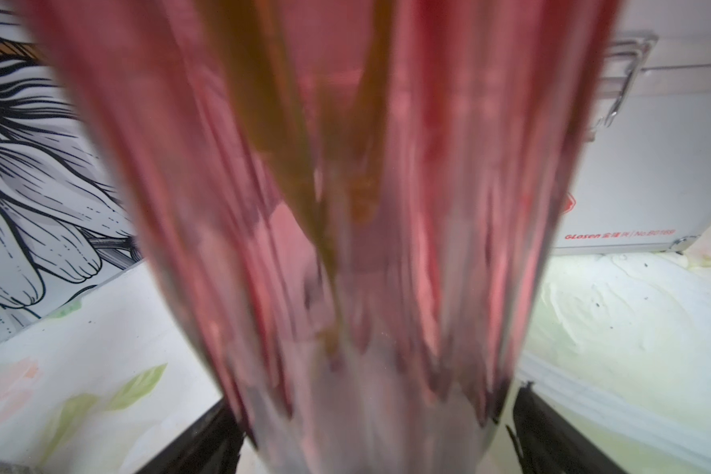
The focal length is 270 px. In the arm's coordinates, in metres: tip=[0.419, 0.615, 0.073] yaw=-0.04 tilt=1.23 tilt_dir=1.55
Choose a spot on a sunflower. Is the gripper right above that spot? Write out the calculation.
Sunflower: pixel (65, 226)
Spot straight below the gripper: (385, 435)
Gap right in the picture ≈ -0.280 m
Gap up in the picture ≈ 0.144 m
Picture right, in the arm's axes = (cos(yaw), sin(yaw)) = (cos(-0.04), sin(-0.04)) = (0.999, -0.040)
Picture up, in the arm's axes = (-sin(yaw), cos(yaw)) = (0.040, 0.999)
Move = gap right · picture right + gap up · picture up = -0.280 · (0.999, -0.040) + 0.144 · (0.040, 0.999) = (-0.274, 0.155) m
Target = tip + move = (0.419, 0.615) + (-0.274, 0.155) = (0.145, 0.770) m
Distance to move = √((-0.274)² + 0.155²) = 0.315 m
Lined up (within 0.02 m)? 0.315 ≥ 0.02, so no
